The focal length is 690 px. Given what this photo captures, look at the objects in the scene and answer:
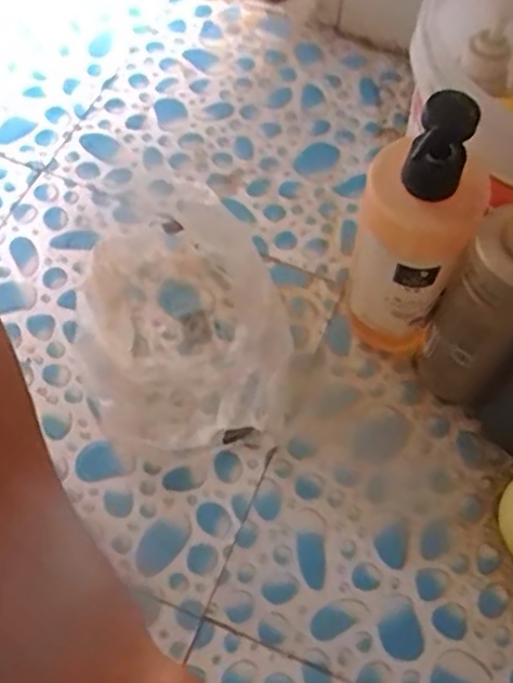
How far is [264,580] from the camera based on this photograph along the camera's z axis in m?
0.494

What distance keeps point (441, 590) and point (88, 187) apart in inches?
18.27

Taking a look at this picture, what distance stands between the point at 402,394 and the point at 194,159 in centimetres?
30.4

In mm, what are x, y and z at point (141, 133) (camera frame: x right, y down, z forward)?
(-113, -204, 695)

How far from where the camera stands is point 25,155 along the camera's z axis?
676 mm

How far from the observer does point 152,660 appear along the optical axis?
0.833ft

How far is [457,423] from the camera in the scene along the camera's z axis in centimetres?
56.2

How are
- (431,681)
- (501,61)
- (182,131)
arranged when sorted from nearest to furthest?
1. (431,681)
2. (501,61)
3. (182,131)

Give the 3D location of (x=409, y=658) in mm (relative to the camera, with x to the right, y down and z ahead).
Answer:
(106, 220, 472)

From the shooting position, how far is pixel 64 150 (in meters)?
0.675

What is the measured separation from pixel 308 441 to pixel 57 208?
0.317m

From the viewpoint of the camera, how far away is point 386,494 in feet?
1.722

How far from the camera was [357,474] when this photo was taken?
531 mm

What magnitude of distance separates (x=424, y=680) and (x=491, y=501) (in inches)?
5.78

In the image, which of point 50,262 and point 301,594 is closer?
point 301,594

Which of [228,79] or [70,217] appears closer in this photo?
[70,217]

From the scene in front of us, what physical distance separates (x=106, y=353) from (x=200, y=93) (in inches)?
13.06

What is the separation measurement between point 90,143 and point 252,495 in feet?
1.242

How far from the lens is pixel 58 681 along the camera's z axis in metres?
0.254

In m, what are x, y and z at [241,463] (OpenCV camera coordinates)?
(-0.011, 0.096, 0.541)

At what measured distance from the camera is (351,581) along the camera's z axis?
0.496 metres

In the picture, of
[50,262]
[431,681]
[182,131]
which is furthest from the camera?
[182,131]

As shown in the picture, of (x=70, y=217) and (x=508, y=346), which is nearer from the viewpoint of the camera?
(x=508, y=346)
